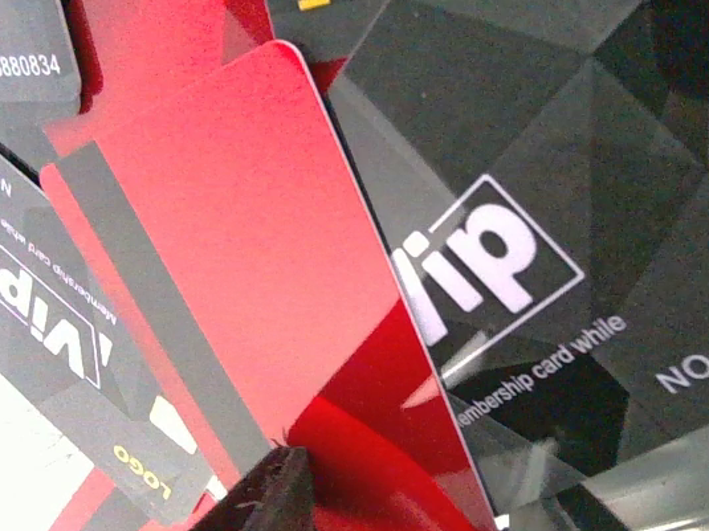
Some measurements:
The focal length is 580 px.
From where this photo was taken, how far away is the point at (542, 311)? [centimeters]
Close to 6.2 cm.
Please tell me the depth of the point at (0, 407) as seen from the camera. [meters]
0.144 m.
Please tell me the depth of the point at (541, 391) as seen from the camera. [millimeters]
It's roughly 66 mm from the lens.
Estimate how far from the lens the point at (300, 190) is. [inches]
It's roughly 2.8 in from the lens.
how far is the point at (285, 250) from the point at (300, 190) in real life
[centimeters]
Best guess: 0.9 cm.
